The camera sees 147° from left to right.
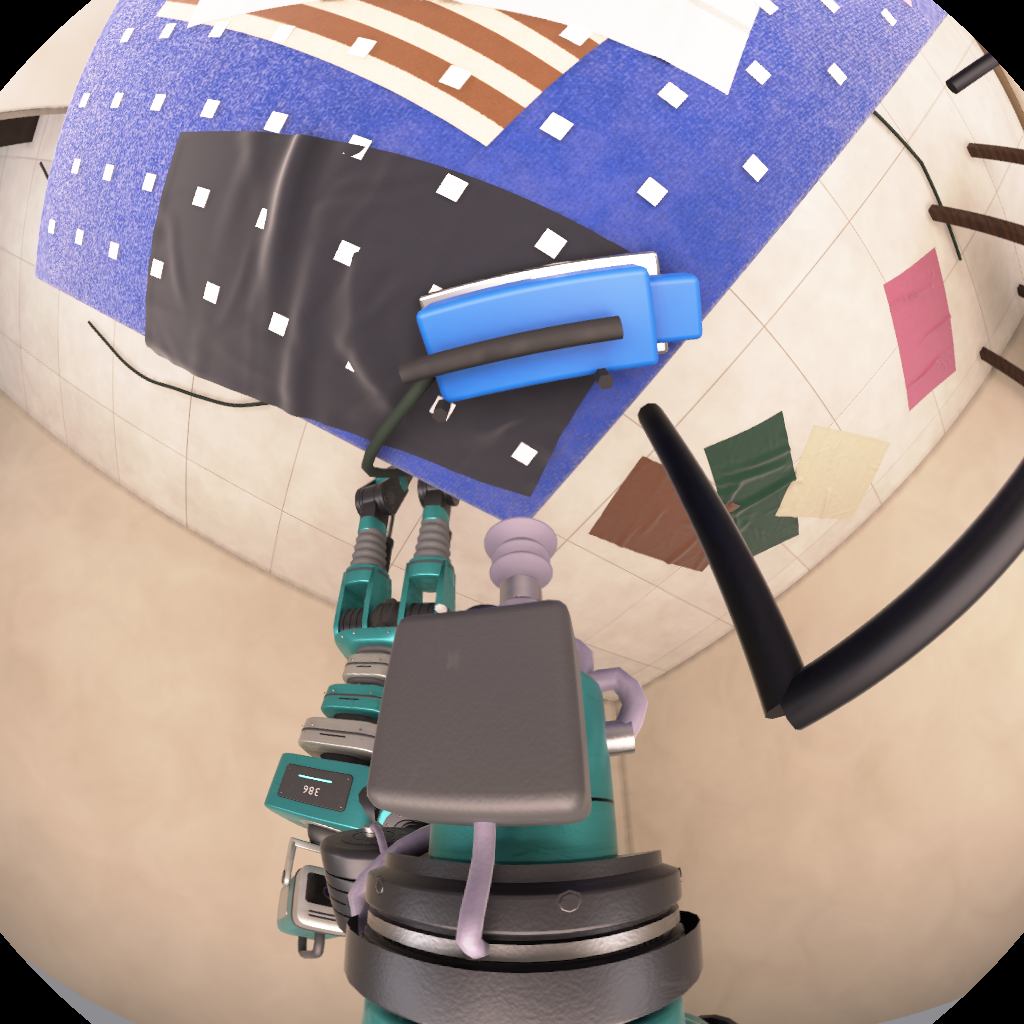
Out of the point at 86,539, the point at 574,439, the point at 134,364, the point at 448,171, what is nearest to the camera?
the point at 448,171

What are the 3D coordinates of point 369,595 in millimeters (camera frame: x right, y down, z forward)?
(-329, 193, 868)

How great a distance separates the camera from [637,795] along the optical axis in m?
2.124

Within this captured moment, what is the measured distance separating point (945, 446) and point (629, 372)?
2.360 metres

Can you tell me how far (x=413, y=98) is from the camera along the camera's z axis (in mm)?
237

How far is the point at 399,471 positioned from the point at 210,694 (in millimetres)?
1687

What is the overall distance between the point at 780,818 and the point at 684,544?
1.576m

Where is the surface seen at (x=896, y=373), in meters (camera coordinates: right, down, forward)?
(1.711, -0.616, 1.109)

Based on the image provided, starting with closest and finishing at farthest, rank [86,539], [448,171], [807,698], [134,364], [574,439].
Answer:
1. [807,698]
2. [448,171]
3. [574,439]
4. [134,364]
5. [86,539]

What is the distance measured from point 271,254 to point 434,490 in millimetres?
725

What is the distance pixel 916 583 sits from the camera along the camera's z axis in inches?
5.34

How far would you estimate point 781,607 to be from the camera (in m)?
1.952

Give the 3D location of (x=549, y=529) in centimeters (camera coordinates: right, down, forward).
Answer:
(1.2, 0.6, 12.9)

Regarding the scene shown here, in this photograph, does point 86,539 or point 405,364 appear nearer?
point 405,364

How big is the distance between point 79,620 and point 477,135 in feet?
7.825

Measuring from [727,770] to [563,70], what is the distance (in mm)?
2691

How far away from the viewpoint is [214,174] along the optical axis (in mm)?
256

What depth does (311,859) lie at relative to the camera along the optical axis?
110.6cm

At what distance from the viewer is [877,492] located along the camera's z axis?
1.510m

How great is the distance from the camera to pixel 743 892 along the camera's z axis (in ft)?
3.695

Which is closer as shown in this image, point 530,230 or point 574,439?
point 530,230

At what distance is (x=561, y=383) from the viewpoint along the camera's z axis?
0.446m

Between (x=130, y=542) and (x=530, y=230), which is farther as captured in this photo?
(x=130, y=542)
